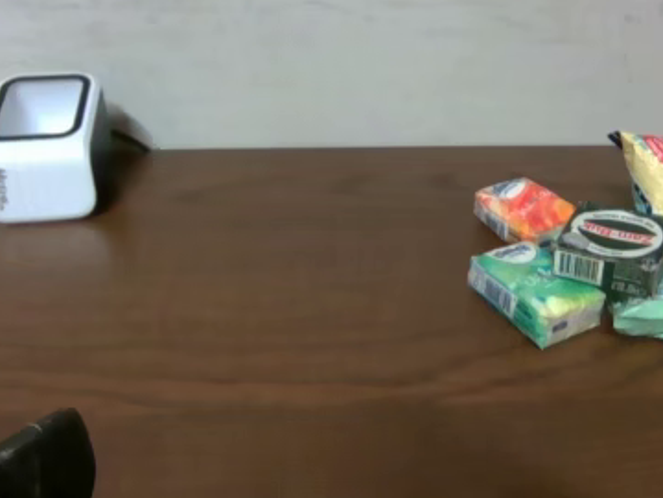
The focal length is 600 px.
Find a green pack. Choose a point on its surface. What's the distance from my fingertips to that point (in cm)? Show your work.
Where the fingertips would meet: pixel (381, 455), depth: about 9.5 cm
Green pack: pixel (549, 305), depth: about 35.6 cm
Ahead = object depth - fingertip depth = 35.6 - 9.5 = 26.1 cm
Right of the fingertips: about 9.9 cm
Down from the fingertips: about 0.7 cm
Distance = sqrt(ahead^2 + right^2 + down^2) = sqrt(26.1^2 + 9.9^2 + 0.7^2) = 27.9 cm
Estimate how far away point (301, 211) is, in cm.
50.2
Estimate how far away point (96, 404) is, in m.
0.318
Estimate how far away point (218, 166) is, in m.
0.570
